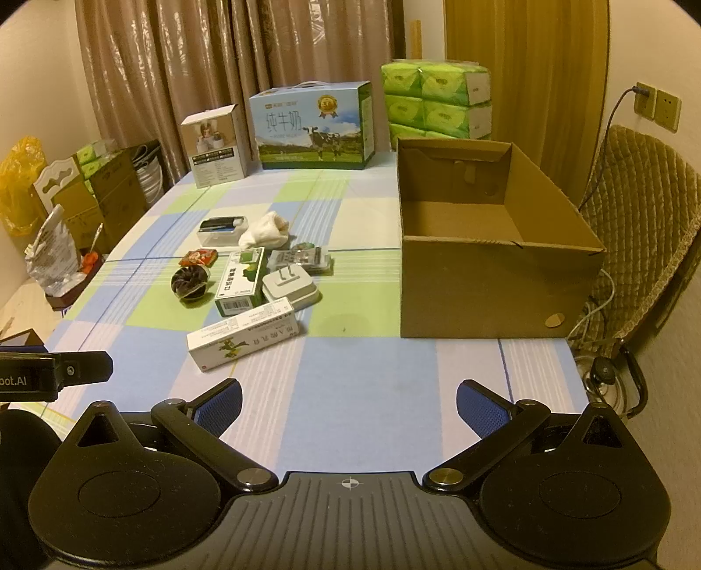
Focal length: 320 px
**From where this photo was taken, how far away is pixel (320,303)? Use a full sentence.**
In camera coordinates, pixel (320,303) has a depth of 41.4 cm.

**Between pixel (387,393) and pixel (496,66), how far is it? Use a full sentence.**
The 3D distance between pixel (496,66) and pixel (387,393) comes to 80.7 cm.

**Can you tell how much farther the camera is from pixel (232,92) than from pixel (496,66)? Use a full sentence.**
The camera's distance to pixel (232,92) is greater than its distance to pixel (496,66) by 69.5 cm.

**distance from camera to pixel (387,393)? Use a full sentence.**
From where the picture was taken, pixel (387,393) is about 31.2 cm away.

